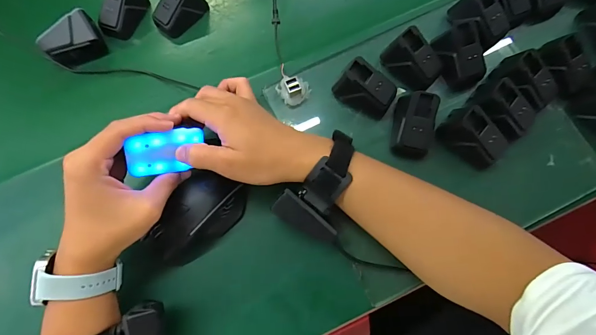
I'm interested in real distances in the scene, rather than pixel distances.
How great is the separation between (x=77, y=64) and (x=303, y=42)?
28.6cm

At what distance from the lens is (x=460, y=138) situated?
0.371 meters

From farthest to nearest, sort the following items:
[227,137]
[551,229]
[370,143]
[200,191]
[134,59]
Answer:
[551,229] → [134,59] → [370,143] → [200,191] → [227,137]

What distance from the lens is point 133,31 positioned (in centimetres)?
45.0

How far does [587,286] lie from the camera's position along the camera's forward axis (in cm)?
25.0

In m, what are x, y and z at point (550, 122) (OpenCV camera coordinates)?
(0.286, -0.051, 0.384)

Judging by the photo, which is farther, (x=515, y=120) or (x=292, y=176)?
(x=515, y=120)

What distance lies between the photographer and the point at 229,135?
11.96 inches

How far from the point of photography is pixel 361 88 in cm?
36.5

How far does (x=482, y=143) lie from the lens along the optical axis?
0.352m

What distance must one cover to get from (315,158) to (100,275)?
216mm

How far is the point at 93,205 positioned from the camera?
278mm

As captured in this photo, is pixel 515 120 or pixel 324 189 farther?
pixel 515 120

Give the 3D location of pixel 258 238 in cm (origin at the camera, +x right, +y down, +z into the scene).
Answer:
(-4.4, 7.8, 37.4)

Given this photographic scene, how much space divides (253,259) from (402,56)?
0.279m

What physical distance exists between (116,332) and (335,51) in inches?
14.77

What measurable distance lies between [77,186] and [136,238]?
6.6cm

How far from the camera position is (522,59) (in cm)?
36.1

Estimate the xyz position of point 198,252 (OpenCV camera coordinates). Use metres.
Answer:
(-0.107, 0.092, 0.364)

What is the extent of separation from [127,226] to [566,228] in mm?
702

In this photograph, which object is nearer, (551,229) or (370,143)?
(370,143)

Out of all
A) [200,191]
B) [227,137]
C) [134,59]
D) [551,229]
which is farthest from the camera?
[551,229]

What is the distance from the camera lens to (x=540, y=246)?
292 mm
